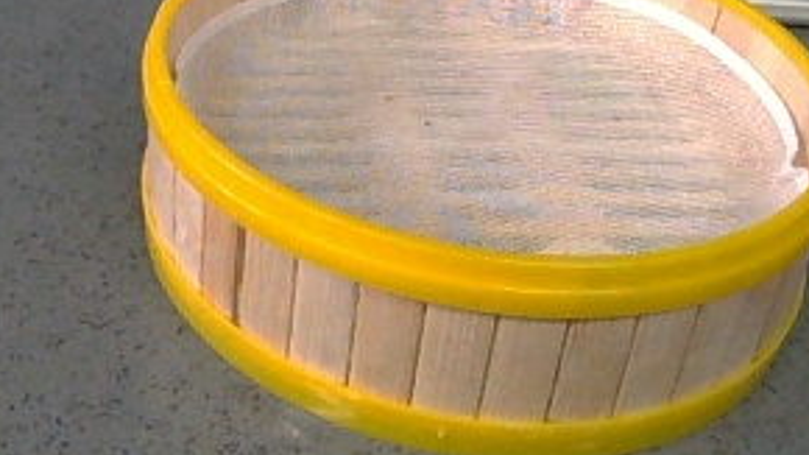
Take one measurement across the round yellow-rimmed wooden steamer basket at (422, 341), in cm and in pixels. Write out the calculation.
Physical size ≈ 18.6 cm
Edges: (145, 102), (803, 267)
Size in the image = √((803 − 145)² + (267 − 102)²) = 678 px
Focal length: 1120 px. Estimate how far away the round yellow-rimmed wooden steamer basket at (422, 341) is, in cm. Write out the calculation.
Depth = focal length × physical size ÷ size in the image = 1120 × 18.6 ÷ 678 = 30.7 cm
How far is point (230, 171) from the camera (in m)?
0.294
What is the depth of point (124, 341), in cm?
33.0
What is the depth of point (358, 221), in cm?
27.8
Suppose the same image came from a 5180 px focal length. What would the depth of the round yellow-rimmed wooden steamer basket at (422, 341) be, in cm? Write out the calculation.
Depth = focal length × physical size ÷ size in the image = 5180 × 18.6 ÷ 678 = 142.1 cm
